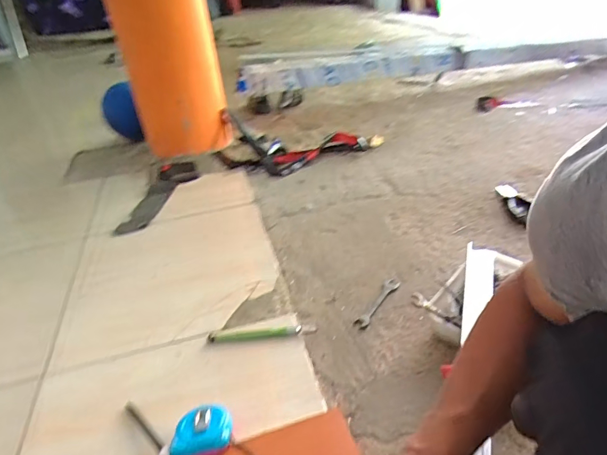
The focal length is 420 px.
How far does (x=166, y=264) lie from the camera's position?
854mm

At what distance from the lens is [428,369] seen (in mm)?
619

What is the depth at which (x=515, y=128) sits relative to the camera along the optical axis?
140.6 centimetres

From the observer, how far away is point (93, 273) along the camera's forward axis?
86.5 cm

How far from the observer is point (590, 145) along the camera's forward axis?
0.224 metres

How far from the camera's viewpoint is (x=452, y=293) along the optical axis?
2.244 ft

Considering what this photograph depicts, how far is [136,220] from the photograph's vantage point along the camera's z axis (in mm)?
1037

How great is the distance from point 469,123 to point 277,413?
123.0cm

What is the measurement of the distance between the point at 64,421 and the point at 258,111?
1509mm

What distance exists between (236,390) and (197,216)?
20.00 inches

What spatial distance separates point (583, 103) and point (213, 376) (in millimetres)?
1601

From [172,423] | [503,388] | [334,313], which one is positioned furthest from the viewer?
[334,313]

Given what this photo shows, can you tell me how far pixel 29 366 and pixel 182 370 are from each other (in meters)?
0.249

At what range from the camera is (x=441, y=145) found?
1335 millimetres

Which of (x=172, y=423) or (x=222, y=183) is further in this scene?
(x=222, y=183)

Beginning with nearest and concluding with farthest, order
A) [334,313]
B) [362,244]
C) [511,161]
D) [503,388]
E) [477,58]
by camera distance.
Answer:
[503,388] < [334,313] < [362,244] < [511,161] < [477,58]

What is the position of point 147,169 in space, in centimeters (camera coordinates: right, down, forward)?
(-47.3, -17.7, 126.7)

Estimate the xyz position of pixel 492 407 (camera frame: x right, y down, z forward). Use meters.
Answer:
(0.173, 0.165, 0.382)

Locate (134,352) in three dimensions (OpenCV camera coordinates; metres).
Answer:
(-0.271, 0.201, 0.673)

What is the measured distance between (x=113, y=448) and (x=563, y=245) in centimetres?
56.1

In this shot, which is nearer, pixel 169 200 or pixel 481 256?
pixel 481 256

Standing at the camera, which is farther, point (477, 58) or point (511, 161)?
point (477, 58)

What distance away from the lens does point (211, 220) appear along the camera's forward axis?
38.76 inches
